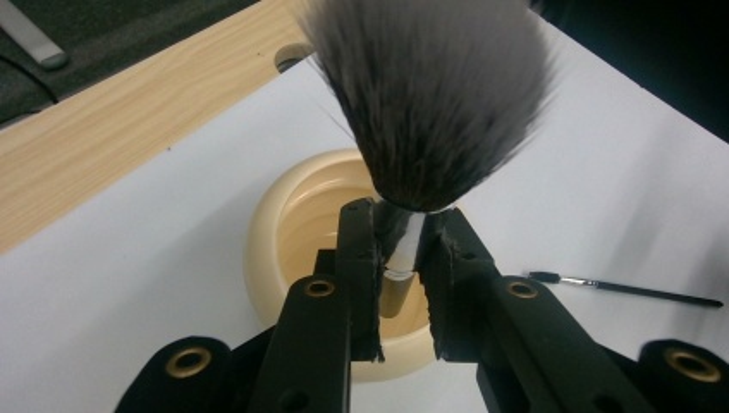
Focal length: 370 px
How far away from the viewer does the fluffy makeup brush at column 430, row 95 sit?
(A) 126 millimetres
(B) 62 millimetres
(B) 62 millimetres
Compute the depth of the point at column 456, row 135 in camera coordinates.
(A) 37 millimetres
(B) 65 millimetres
(B) 65 millimetres
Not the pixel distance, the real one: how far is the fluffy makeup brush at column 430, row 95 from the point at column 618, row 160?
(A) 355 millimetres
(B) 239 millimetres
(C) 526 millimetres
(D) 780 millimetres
(A) 355 millimetres
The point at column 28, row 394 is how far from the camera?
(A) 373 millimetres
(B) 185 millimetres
(B) 185 millimetres
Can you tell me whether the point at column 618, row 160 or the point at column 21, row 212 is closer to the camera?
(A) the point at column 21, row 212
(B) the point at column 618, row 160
(A) the point at column 21, row 212
